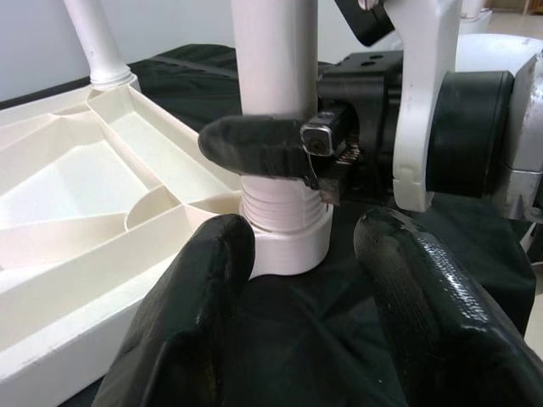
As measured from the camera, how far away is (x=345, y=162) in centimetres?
11.7

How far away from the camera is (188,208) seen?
164mm

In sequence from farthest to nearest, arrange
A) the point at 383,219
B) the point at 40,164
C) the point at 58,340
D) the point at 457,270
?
the point at 40,164
the point at 58,340
the point at 383,219
the point at 457,270

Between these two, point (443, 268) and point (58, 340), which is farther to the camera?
point (58, 340)

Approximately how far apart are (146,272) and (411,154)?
0.396 feet

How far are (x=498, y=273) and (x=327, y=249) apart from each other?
0.307ft

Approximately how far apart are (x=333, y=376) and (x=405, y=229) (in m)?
0.092

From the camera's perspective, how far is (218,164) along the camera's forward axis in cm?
14.4

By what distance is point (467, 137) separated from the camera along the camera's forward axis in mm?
99

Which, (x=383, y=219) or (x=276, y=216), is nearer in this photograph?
(x=383, y=219)

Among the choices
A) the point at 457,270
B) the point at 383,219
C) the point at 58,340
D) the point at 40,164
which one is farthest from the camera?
the point at 40,164

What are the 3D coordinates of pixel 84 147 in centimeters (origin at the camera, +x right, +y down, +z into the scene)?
(-17.2, -5.2, 31.2)

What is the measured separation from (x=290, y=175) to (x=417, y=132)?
0.043 m

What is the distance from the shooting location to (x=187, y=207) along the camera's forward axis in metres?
0.164

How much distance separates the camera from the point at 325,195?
12.2cm

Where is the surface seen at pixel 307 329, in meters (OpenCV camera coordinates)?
(0.015, 0.059, 0.164)

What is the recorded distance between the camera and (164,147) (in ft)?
0.848

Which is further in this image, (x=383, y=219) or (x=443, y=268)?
(x=383, y=219)

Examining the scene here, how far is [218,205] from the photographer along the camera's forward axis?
0.617 feet

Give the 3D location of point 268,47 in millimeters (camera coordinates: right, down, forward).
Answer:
(-2, -58, 127)

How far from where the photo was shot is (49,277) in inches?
5.09
